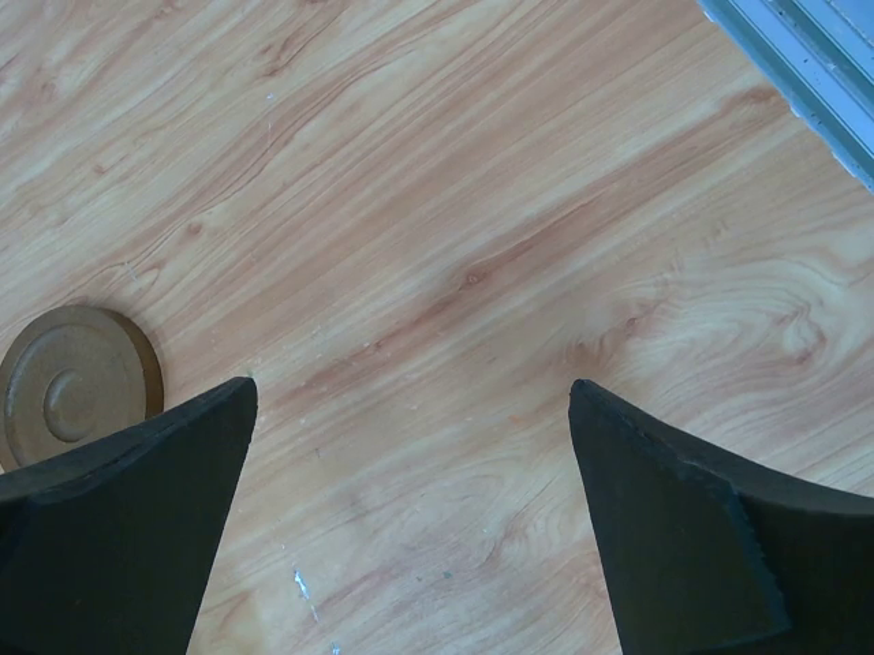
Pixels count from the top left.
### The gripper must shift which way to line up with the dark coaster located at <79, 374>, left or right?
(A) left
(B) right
A

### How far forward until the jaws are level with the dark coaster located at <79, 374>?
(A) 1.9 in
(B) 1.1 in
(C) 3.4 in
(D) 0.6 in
C

